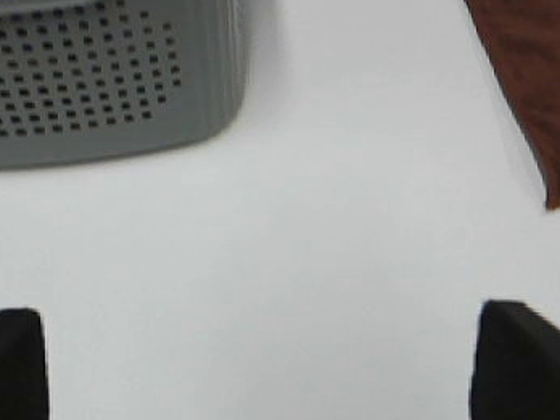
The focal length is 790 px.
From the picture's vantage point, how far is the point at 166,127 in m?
0.46

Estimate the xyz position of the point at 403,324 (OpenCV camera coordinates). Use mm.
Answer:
(62, 58, 410)

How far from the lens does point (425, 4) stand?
56.0cm

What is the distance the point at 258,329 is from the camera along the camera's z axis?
0.41m

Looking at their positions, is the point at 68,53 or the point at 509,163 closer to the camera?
the point at 68,53

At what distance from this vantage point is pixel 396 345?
1.326 feet

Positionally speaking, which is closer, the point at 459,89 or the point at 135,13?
the point at 135,13

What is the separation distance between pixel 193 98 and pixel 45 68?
0.279ft

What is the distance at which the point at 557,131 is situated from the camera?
481 mm

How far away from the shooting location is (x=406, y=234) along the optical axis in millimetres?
443

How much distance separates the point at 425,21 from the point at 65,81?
0.26 m

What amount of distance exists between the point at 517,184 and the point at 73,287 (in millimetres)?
256

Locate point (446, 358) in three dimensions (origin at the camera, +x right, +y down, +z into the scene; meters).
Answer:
(0.081, 0.072, 0.399)

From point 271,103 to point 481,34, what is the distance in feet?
0.51

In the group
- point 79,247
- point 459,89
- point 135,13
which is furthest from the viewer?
point 459,89

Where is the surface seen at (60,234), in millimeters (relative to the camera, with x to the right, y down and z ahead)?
(-125, 14, 451)

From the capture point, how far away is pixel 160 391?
0.39 meters

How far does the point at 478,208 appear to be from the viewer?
0.45 metres

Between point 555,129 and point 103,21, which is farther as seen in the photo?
point 555,129

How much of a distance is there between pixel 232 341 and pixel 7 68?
0.18 meters

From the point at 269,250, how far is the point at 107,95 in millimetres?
124

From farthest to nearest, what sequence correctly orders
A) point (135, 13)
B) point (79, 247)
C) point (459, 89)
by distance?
point (459, 89)
point (79, 247)
point (135, 13)

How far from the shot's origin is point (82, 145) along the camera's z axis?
0.46m
